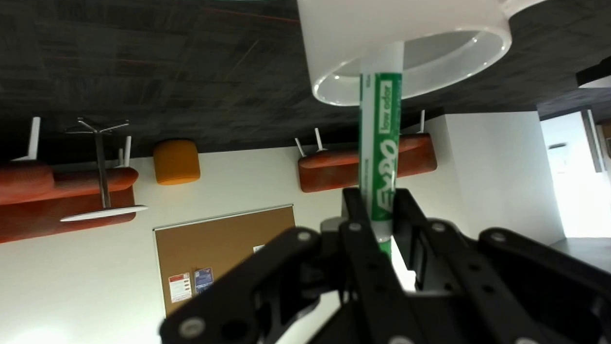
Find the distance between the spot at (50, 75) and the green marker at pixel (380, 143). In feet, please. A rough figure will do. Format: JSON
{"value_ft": 8}

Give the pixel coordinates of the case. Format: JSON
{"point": null}

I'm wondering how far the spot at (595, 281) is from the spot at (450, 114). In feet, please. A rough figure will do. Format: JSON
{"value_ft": 16}

